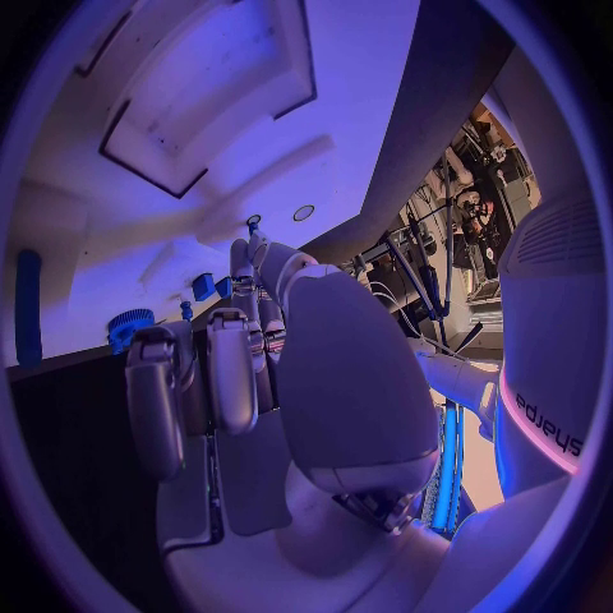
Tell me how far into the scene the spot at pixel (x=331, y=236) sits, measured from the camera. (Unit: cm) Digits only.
28.9

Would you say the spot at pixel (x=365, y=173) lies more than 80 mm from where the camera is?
yep

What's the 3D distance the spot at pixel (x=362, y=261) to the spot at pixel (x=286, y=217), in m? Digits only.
1.203

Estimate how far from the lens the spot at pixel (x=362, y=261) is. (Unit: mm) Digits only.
1239

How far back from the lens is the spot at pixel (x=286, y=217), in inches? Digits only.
5.9

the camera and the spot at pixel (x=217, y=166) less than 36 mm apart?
nope

